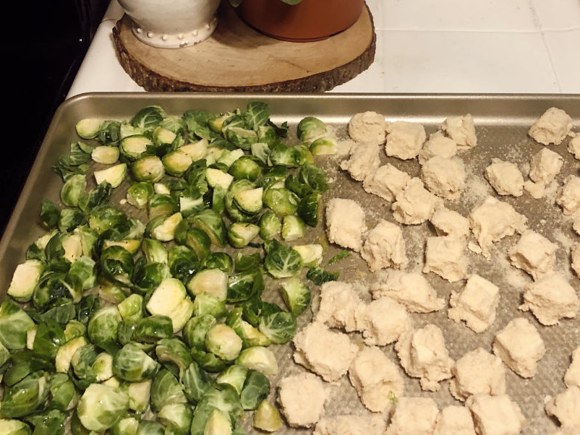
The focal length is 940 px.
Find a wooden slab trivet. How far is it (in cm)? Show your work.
Pixel: (247, 59)
Edges: (120, 63), (374, 55)
Size in the image = sqrt((374 - 120)^2 + (63 - 55)^2) = 254 px
Physical size: about 22.3 cm
Depth = focal length * physical size / size in the image = 940 * 22.3 / 254 = 82.5 cm
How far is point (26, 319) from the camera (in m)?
0.65
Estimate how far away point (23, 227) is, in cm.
70.5
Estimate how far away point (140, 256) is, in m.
0.70
